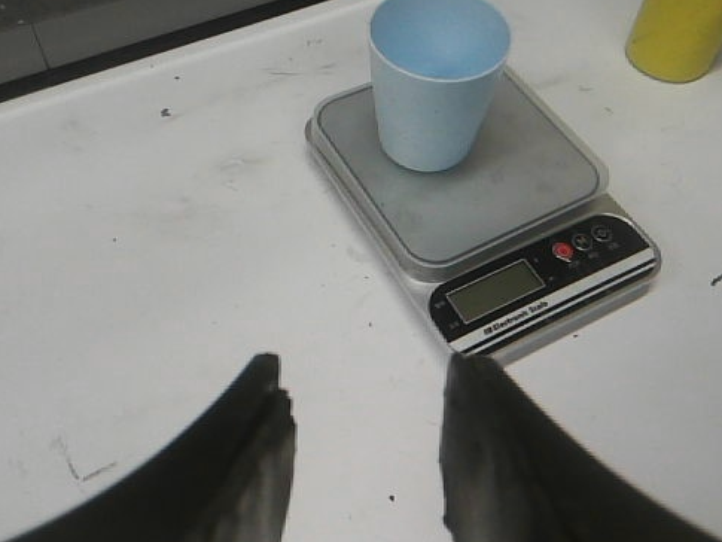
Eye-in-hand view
Q1. From the camera, how far is the spot at pixel (x=706, y=93)?
[A] 1.101m
[B] 0.256m
[C] 0.531m
A1. C

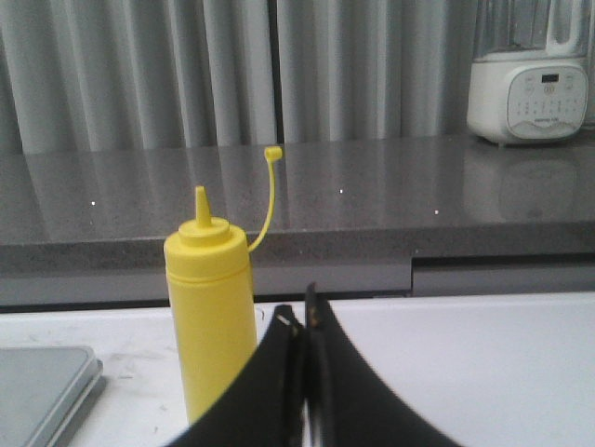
Q2. From the camera, how far is the spot at pixel (x=573, y=300)?
[A] 0.872m
[B] 0.545m
A2. B

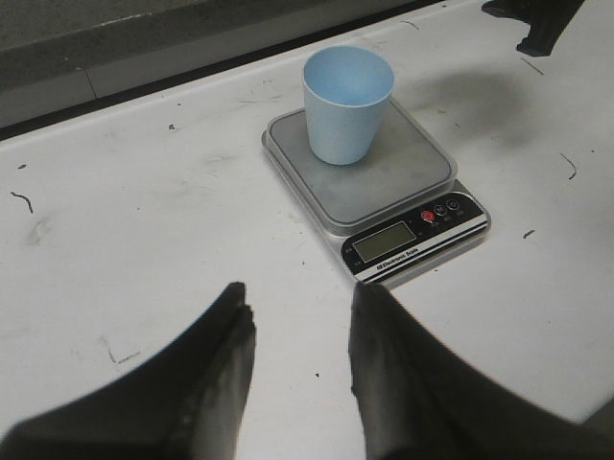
Q3. From the camera, how far is the spot at pixel (x=310, y=404)?
[A] 0.538m
[B] 1.312m
[C] 0.345m
[D] 0.841m
A3. C

